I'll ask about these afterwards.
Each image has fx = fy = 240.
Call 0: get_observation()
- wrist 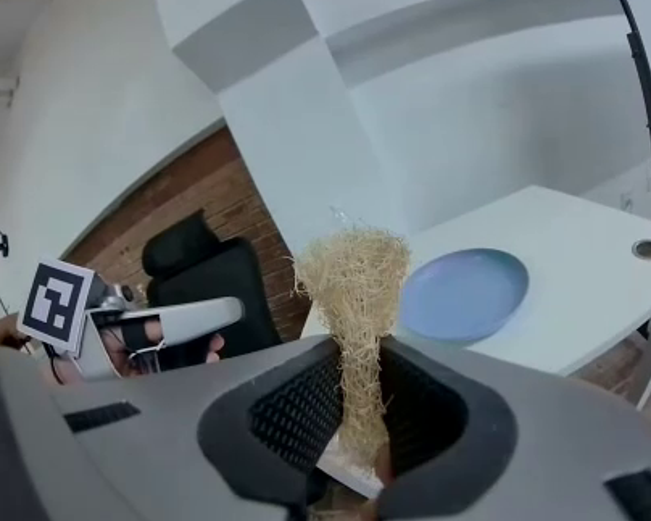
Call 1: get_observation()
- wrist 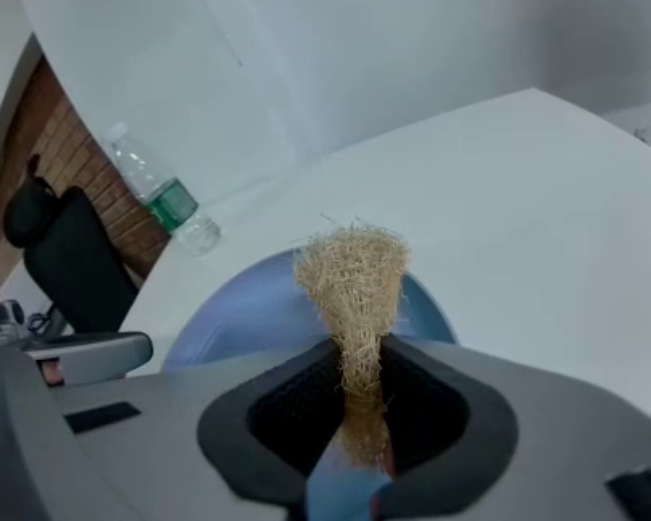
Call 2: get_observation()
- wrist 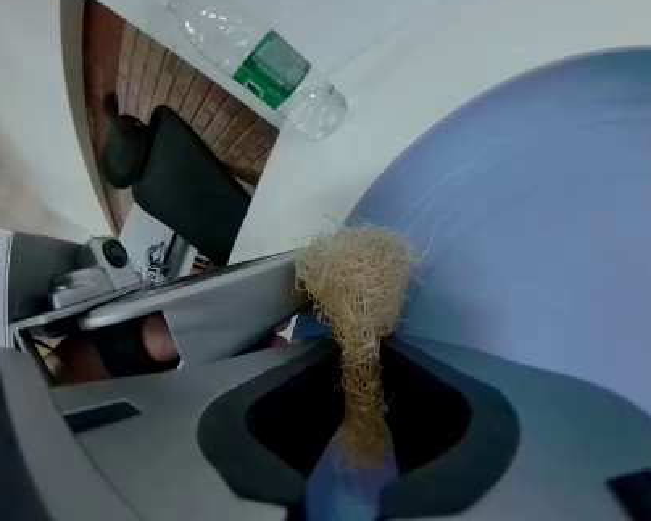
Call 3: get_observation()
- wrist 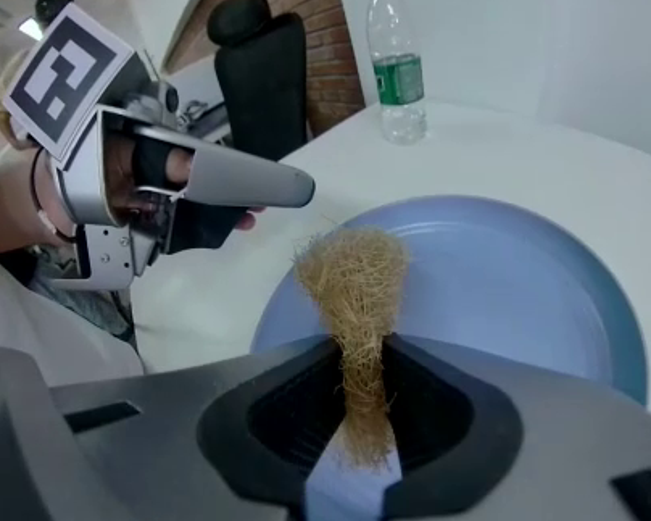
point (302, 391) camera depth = 8 cm
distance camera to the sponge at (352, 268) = 11 cm
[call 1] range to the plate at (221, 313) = 24 cm
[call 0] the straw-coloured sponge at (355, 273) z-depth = 10 cm
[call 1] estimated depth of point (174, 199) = 33 cm
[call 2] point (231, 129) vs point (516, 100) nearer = point (516, 100)
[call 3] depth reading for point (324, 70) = 79 cm
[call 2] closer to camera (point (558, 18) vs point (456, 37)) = point (558, 18)
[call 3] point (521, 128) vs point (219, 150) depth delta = 13 cm
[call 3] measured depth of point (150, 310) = 28 cm
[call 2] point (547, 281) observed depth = 7 cm
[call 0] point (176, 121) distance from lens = 81 cm
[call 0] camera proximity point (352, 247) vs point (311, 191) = point (352, 247)
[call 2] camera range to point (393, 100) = 18 cm
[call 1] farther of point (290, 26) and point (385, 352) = point (290, 26)
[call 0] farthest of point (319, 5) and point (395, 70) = point (395, 70)
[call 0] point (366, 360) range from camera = 10 cm
